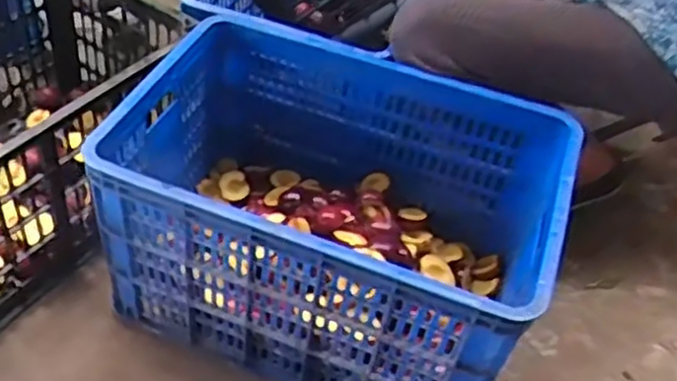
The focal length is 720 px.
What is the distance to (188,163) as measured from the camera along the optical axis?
3.633 ft

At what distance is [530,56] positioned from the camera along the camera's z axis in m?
1.155

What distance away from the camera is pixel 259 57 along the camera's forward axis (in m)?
1.073

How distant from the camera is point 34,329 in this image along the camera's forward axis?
0.999m

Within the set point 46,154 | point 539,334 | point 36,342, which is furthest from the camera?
point 539,334

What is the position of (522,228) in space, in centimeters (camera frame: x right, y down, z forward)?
(24.4, 5.1, 98.7)

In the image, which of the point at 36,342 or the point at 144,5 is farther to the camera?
the point at 144,5

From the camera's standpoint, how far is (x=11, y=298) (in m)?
0.974

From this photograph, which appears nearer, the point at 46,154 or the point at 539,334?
the point at 46,154

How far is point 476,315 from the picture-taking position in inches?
29.07

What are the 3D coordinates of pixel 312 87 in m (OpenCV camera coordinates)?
(-0.040, -0.155, 1.082)

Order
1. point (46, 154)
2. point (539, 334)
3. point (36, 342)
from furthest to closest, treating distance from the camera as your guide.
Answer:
point (539, 334) > point (36, 342) > point (46, 154)

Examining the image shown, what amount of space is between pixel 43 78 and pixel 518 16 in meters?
0.806

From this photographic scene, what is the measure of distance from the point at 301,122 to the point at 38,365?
0.534 m

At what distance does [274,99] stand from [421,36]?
249 millimetres

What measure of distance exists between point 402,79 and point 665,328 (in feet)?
1.787

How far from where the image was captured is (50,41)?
1220 millimetres

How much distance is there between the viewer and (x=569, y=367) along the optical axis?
3.431 feet

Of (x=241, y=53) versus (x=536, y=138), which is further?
(x=241, y=53)

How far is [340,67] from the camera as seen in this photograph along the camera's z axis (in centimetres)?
103.7

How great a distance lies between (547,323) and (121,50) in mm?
820

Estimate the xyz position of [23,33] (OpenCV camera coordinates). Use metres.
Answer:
(-0.534, -0.268, 1.174)

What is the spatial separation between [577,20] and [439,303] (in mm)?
517
